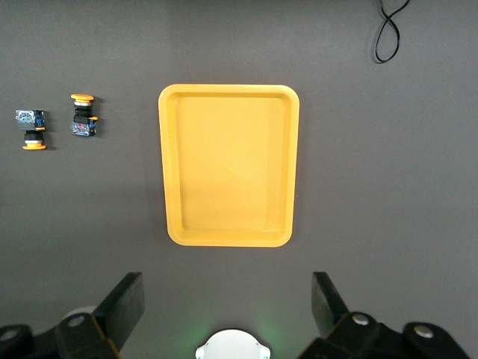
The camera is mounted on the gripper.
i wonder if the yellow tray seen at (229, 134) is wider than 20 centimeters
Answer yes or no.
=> yes
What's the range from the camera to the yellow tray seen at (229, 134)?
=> approx. 23.1 inches
